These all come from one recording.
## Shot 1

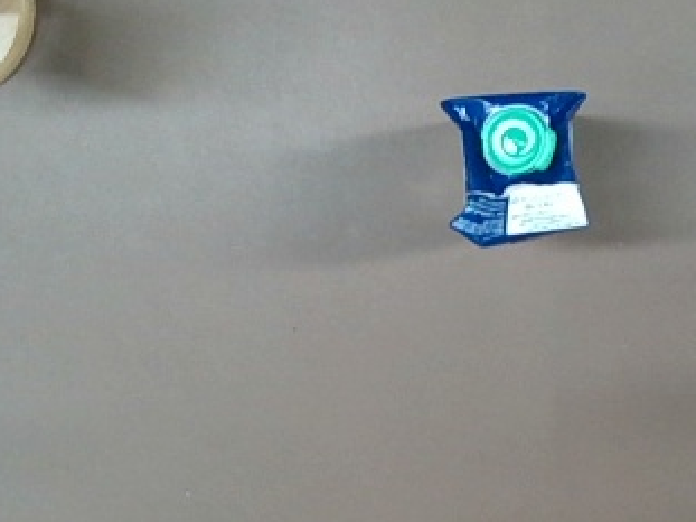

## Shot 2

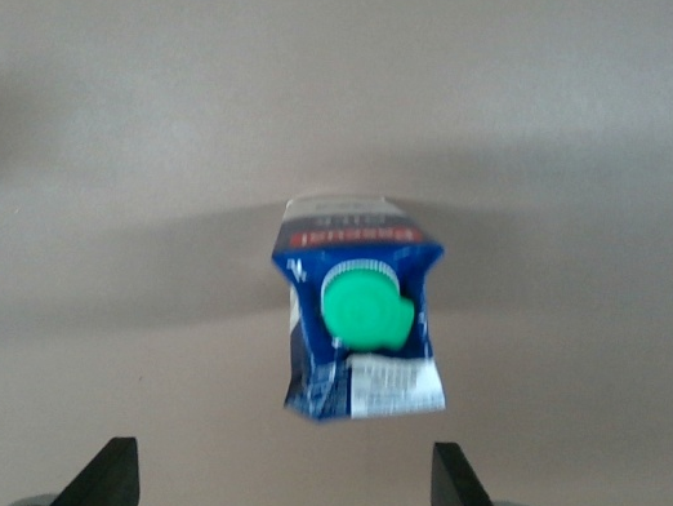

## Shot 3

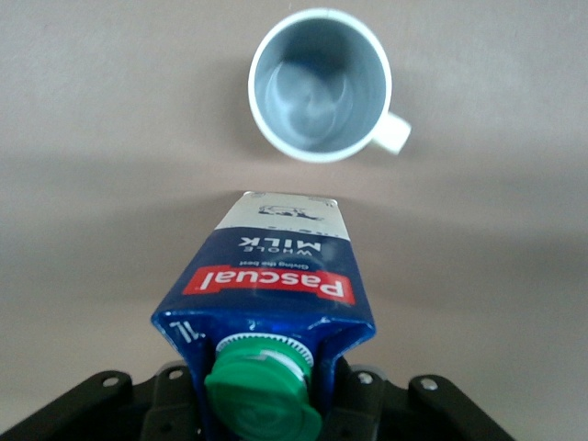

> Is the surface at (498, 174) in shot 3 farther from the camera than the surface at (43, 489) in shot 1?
no
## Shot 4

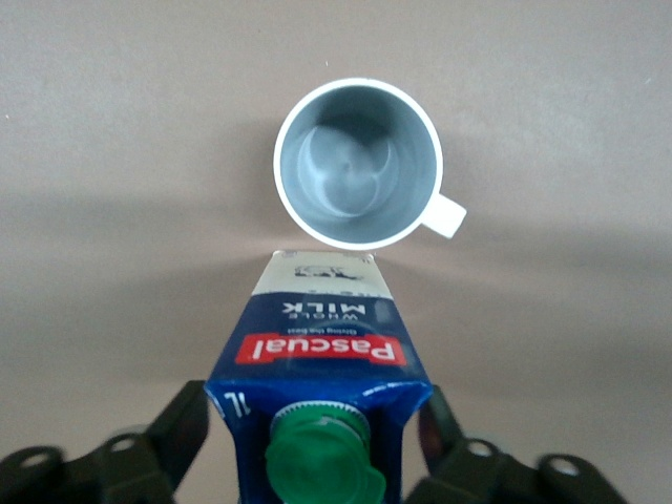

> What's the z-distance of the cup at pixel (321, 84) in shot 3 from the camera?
28.5 cm
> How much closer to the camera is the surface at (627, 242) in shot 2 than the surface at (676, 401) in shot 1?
19.4 cm
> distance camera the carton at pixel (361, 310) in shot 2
20.4 cm
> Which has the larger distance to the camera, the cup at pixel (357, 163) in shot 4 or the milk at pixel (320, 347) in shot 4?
the cup
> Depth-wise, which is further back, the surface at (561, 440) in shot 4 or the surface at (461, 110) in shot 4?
the surface at (561, 440) in shot 4
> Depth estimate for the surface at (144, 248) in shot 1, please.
66.1 cm
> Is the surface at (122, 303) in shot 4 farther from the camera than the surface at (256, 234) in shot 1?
no
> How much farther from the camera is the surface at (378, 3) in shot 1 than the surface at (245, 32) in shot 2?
25.7 cm
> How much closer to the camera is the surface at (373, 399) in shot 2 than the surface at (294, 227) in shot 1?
43.1 cm
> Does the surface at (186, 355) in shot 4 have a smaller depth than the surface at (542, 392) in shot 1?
yes
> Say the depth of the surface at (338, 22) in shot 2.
35.9 cm
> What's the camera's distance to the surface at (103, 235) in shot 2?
37.8 cm
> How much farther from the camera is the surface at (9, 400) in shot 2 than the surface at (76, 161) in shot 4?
11.8 cm
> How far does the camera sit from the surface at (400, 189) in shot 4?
26.0 cm
